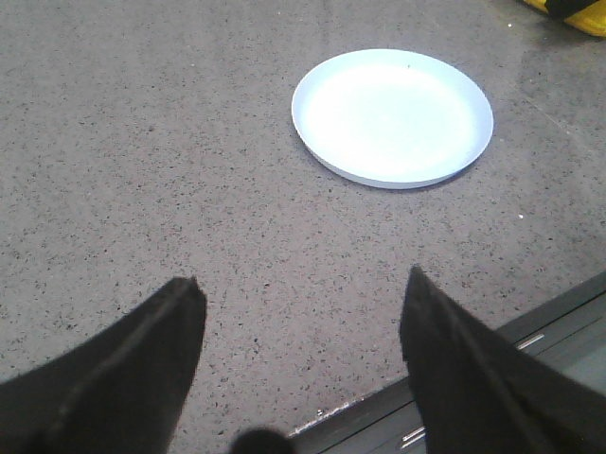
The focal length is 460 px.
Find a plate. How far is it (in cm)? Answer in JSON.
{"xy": [392, 118], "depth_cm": 44.3}
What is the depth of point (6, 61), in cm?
50.2
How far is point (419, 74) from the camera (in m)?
0.477
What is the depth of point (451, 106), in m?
0.451
